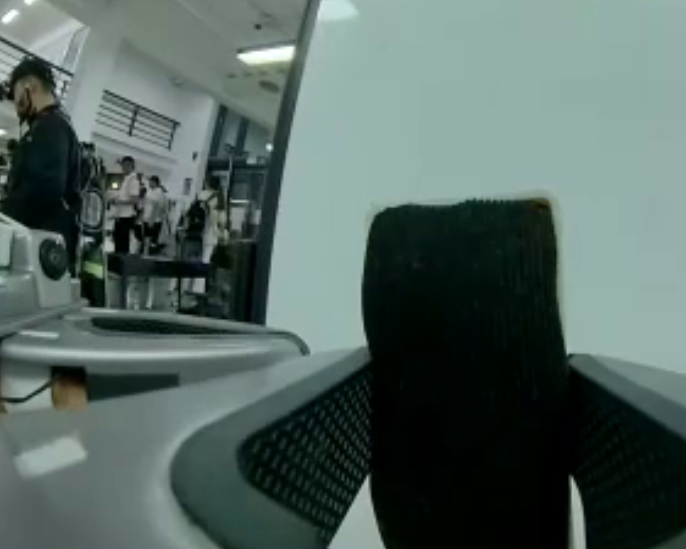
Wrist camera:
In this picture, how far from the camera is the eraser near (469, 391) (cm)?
8.8
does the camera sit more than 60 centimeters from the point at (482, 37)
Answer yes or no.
no
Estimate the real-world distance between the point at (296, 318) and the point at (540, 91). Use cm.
29.7
